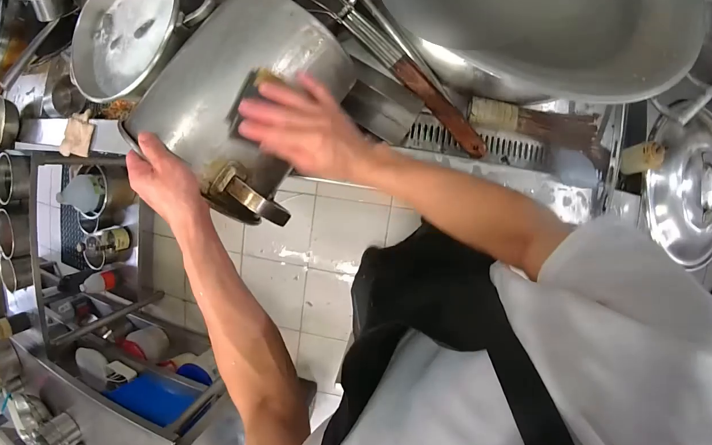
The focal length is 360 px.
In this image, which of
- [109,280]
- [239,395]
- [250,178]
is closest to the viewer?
[239,395]

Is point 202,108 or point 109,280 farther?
point 109,280

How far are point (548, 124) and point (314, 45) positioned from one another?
435mm

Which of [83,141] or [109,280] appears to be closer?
[83,141]

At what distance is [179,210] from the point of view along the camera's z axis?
32.7cm

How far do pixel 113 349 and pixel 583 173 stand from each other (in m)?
1.64

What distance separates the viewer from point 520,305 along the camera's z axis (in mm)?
236

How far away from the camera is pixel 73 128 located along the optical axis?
67.2cm

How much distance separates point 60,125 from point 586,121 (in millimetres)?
1261

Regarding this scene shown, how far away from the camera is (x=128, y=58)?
0.46m

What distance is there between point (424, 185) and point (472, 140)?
8.83 inches

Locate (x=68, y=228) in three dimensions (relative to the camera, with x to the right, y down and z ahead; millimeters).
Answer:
(-1855, 69, 1735)

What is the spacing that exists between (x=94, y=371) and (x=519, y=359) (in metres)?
1.46

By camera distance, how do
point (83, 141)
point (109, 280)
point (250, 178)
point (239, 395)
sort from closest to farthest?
point (239, 395), point (250, 178), point (83, 141), point (109, 280)

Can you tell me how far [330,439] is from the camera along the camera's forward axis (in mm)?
275

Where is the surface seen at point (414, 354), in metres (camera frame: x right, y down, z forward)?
(0.056, 0.125, 0.315)

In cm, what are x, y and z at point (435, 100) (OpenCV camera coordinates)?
(13.3, -20.0, 54.9)

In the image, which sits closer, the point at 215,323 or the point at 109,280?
the point at 215,323

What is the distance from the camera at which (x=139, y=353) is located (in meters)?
1.24

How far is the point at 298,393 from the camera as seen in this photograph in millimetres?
377

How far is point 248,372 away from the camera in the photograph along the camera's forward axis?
338mm

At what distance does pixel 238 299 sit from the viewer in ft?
1.16

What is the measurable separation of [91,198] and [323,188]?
0.97m
